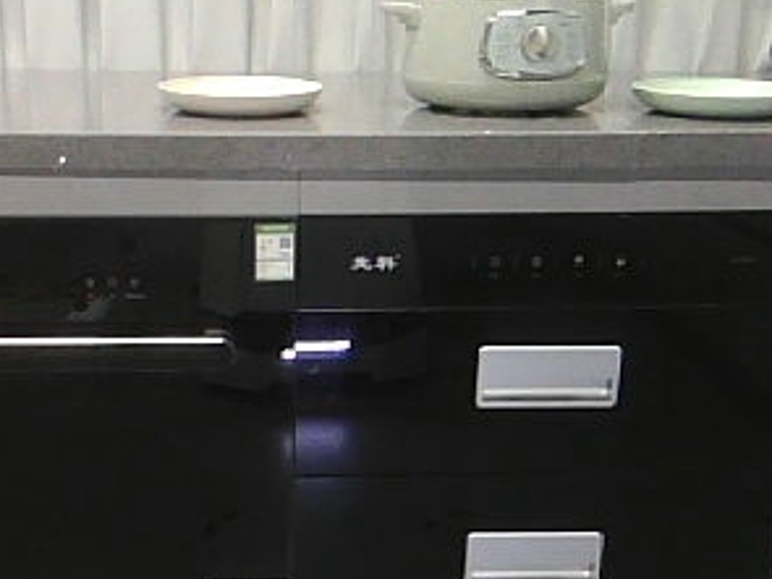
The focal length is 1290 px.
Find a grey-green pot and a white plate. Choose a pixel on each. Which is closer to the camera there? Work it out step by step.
Grey-green pot: pixel (508, 56), depth ~ 144.8 cm
White plate: pixel (242, 93), depth ~ 160.0 cm
Comparison: 144.8 < 160.0
Closer: grey-green pot
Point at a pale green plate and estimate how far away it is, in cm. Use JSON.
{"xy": [718, 98], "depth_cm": 145.4}
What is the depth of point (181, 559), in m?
1.547
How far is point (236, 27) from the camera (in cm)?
196.7
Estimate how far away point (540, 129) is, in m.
1.421
